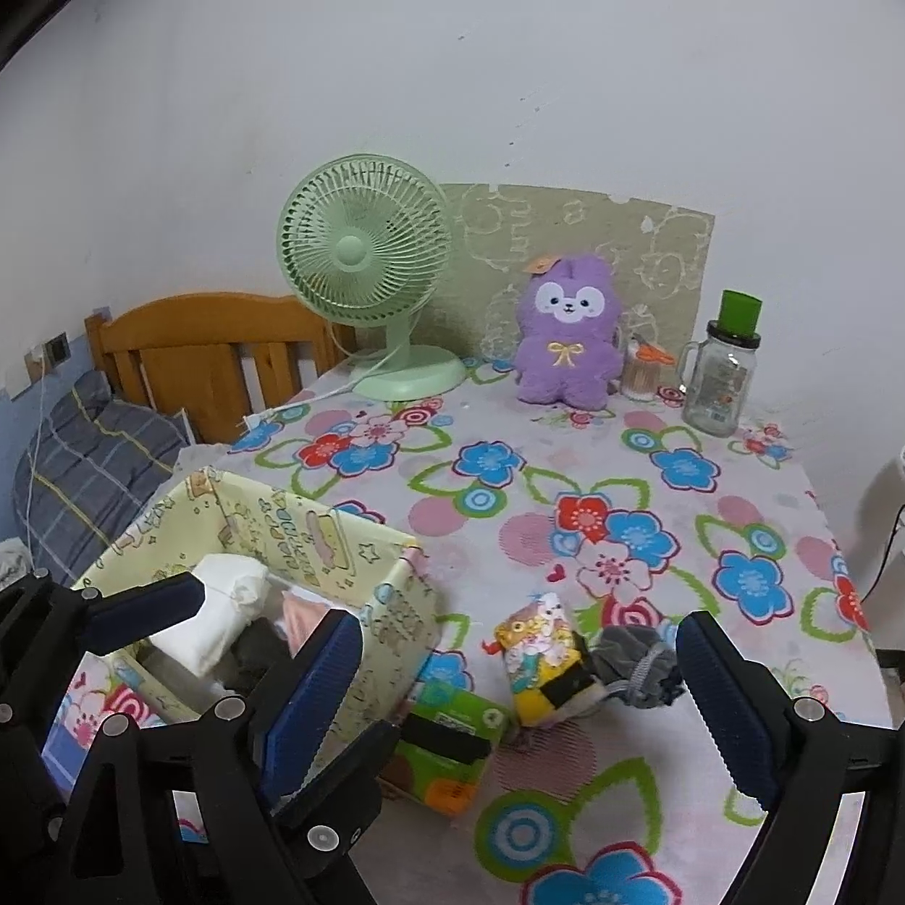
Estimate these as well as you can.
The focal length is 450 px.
**Question:** Which way would a fan aimed from the purple plush at the green desk fan push the air, right or left as seen by the camera?
**Answer:** Left

**Question:** To slide the purple plush horizontally in the image until it touches the green desk fan, which way does the purple plush move, right or left?
**Answer:** Left

**Question:** If this scene were split into depth-ordered layers for compositing, would the layer for the green desk fan sit above the layer for the green packet at pixel (450, 730)?
**Answer:** No

**Question:** If the left arm grips the purple plush across its width and the right arm grips the green packet at pixel (450, 730) the same way, which arm's gripper is open wider, right arm or left arm?
**Answer:** Left arm

**Question:** When sorting by increasing size, is it an error if the purple plush comes later than the green packet at pixel (450, 730)?
**Answer:** No

